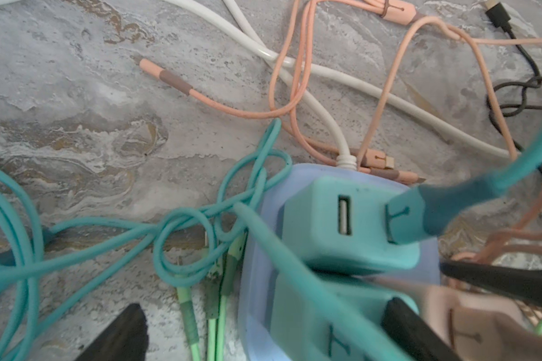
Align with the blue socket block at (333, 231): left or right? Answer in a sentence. Compared with the jaws, the blue socket block at (333, 231) is off to the right.
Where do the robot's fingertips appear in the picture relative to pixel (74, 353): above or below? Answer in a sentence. In the picture, the robot's fingertips are above pixel (74, 353).
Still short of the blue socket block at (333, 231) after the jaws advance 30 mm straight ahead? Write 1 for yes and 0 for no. 0
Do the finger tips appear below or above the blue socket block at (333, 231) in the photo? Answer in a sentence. In the photo, the finger tips are below the blue socket block at (333, 231).
